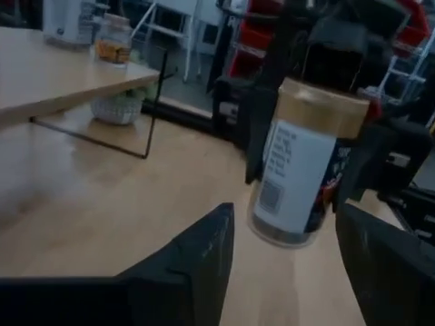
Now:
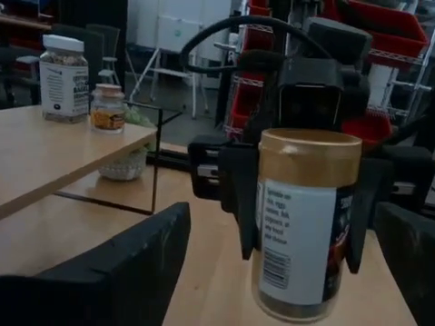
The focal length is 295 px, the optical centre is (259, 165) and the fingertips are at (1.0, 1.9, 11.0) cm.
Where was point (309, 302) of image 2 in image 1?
[293, 231]
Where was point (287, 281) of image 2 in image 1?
[278, 209]
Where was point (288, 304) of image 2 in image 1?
[275, 229]
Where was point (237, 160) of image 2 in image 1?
[257, 100]
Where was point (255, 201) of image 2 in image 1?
[266, 137]
